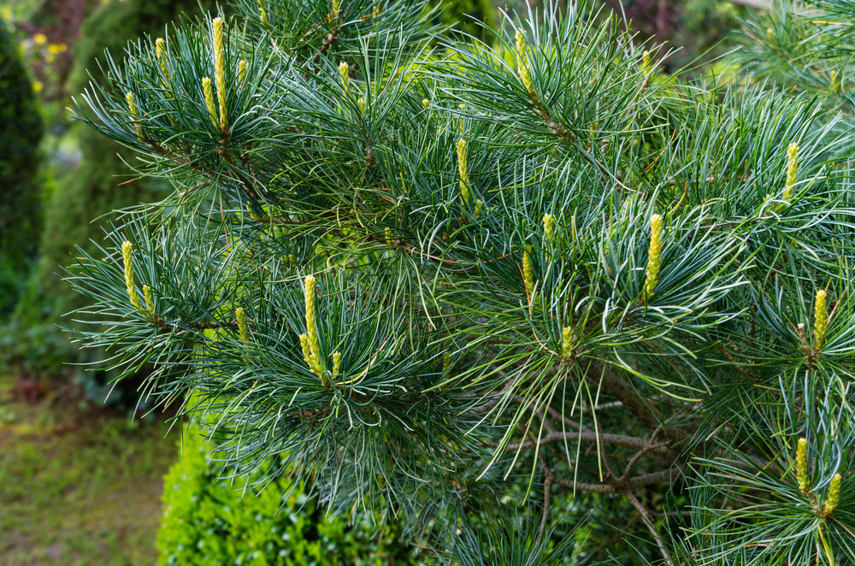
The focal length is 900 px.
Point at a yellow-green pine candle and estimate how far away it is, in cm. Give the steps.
Pixel: (220, 71)
Opposite edges: (216, 18), (223, 132)
Apparent size = sqrt((223 - 216)^2 + (132 - 18)^2) = 114 px
True size ≈ 7.8 cm
Depth = focal length * true size / apparent size = 900 * 7.8 / 114 = 61.6 cm
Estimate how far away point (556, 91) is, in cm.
61.2
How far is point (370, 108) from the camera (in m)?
0.634
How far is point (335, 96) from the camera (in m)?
0.648
